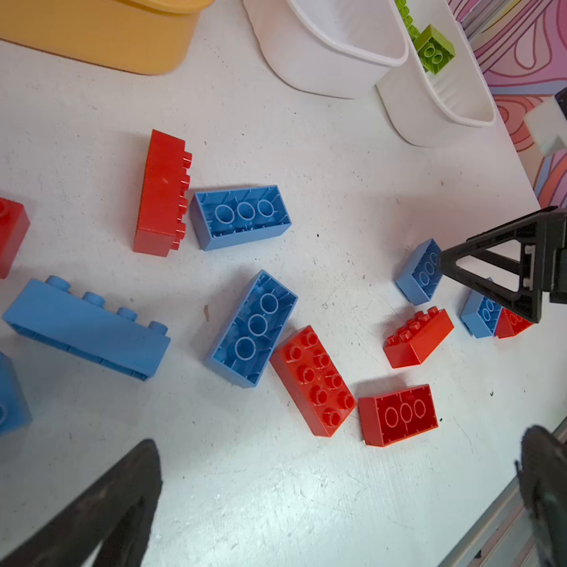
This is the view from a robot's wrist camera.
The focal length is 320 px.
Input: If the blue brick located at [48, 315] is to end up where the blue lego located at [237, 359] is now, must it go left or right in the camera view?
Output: right
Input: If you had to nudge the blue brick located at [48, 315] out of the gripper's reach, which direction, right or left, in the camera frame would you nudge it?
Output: left
